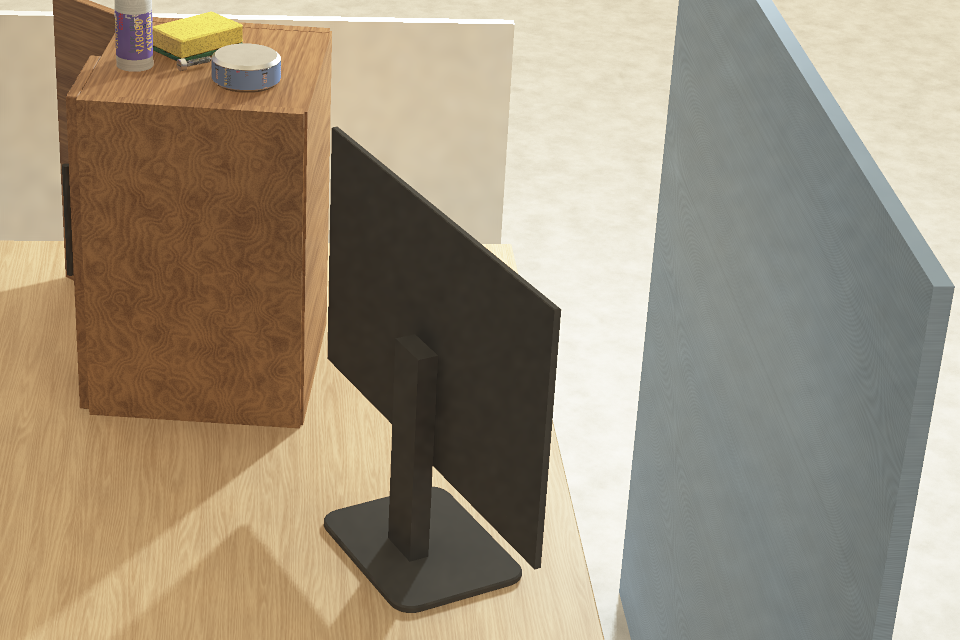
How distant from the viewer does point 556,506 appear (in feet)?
8.388

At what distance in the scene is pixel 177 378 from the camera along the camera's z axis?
2.661 m

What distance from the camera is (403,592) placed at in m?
2.363

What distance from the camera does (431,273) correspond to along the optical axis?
228.1 centimetres

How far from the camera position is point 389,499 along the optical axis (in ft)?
7.984

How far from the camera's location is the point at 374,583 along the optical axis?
2.381m

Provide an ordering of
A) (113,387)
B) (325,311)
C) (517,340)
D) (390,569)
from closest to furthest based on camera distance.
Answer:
1. (517,340)
2. (390,569)
3. (113,387)
4. (325,311)

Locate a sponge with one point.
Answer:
[196, 36]

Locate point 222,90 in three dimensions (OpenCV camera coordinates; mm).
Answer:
(-316, -282, 2538)

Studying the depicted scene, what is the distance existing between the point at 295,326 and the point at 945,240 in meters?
2.637

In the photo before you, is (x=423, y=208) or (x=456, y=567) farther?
(x=456, y=567)

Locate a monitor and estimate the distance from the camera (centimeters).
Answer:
(438,388), 232.1 centimeters

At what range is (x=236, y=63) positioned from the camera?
2.524 m

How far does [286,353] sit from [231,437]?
0.133 meters

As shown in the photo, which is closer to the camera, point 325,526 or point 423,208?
point 423,208

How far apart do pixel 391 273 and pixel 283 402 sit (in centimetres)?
37.3

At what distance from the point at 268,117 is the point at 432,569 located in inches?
22.65

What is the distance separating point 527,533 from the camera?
7.215 ft

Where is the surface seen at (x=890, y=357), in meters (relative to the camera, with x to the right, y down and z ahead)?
(0.401, 0.037, 2.018)
